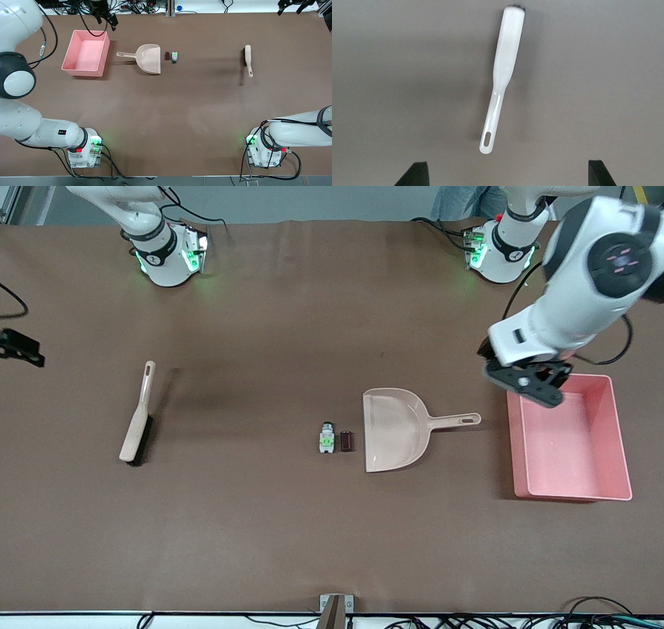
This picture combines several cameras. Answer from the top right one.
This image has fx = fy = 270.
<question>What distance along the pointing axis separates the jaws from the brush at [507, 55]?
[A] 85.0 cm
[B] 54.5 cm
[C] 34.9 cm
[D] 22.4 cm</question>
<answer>[C] 34.9 cm</answer>
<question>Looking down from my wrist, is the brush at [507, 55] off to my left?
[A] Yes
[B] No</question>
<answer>[A] Yes</answer>
